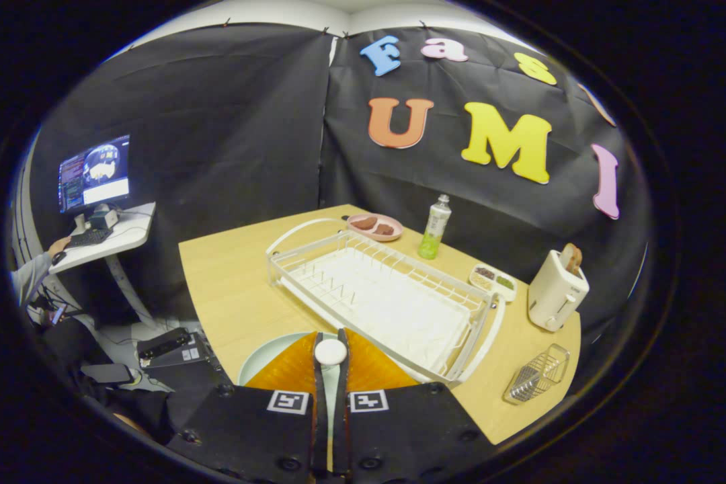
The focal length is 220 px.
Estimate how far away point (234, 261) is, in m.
0.48
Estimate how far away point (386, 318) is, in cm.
35.9
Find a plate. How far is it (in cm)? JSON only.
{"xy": [384, 219], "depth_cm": 82.6}
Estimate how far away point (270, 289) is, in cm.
40.8
